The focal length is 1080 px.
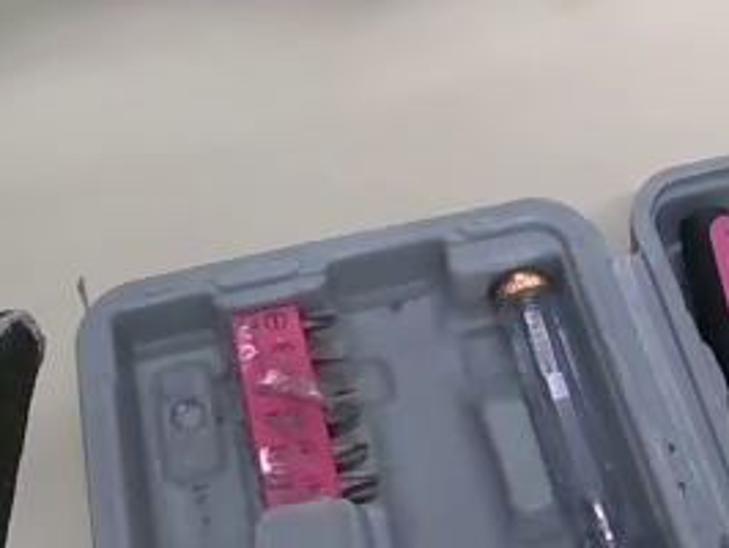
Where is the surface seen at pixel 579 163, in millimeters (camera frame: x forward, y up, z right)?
(269, 28, 53)

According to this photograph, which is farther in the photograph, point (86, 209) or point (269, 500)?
point (86, 209)

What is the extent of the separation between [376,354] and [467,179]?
54 mm

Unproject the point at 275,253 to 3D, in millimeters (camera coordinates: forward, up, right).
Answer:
(246, 5, -21)

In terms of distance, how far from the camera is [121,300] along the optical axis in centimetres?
24.3

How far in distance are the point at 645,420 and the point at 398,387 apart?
53 millimetres

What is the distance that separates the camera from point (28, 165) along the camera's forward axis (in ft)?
0.920

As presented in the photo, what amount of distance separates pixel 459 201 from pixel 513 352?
4.5 centimetres

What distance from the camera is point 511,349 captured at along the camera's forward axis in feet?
0.789

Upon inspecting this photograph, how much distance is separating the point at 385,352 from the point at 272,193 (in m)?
0.054

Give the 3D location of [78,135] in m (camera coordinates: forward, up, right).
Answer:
(0.283, 0.037, -0.076)

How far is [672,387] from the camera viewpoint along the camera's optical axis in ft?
0.745

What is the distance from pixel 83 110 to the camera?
0.287 meters

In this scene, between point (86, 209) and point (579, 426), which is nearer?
point (579, 426)

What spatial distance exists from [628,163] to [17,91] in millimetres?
164

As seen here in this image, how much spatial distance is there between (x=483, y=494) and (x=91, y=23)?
0.172 meters

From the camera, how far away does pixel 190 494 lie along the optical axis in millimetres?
230

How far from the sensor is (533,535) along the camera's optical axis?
0.221 metres

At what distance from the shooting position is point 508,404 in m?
0.234

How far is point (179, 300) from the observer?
243 mm
